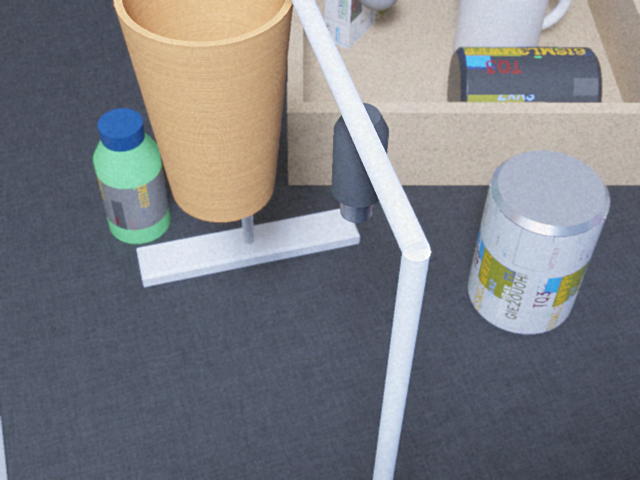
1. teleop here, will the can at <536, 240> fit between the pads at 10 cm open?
yes
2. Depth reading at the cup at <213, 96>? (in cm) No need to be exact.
36
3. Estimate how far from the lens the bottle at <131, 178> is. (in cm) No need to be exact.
62
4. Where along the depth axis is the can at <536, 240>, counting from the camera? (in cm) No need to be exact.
54
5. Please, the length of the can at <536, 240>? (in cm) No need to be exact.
13
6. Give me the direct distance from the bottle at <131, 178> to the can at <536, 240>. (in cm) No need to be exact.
27
